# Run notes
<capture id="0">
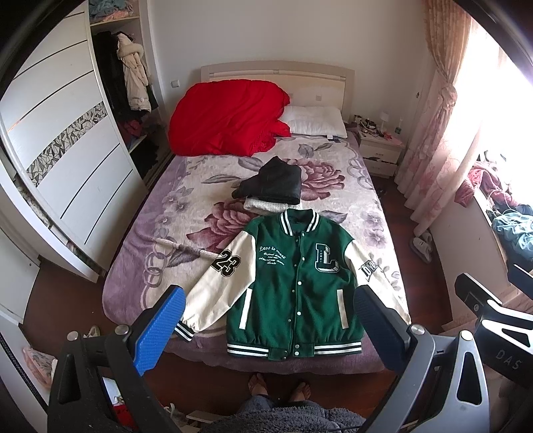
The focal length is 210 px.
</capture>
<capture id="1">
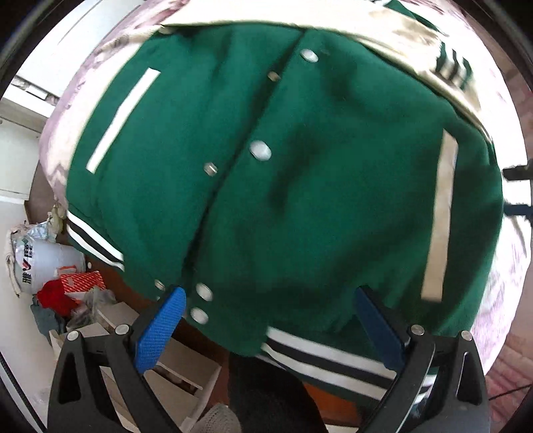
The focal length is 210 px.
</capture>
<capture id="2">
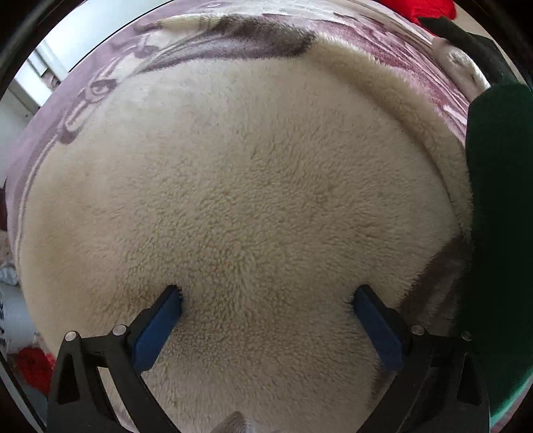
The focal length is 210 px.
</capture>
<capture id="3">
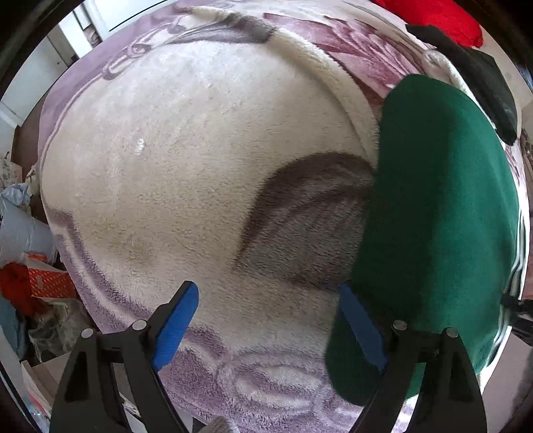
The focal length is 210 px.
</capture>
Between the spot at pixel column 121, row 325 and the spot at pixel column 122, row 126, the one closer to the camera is the spot at pixel column 121, row 325.
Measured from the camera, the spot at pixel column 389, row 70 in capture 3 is 20.0 cm away.
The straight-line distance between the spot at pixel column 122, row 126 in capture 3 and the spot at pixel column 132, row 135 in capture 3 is 2.3 cm.
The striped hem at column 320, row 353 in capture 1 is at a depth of 13.6 cm.
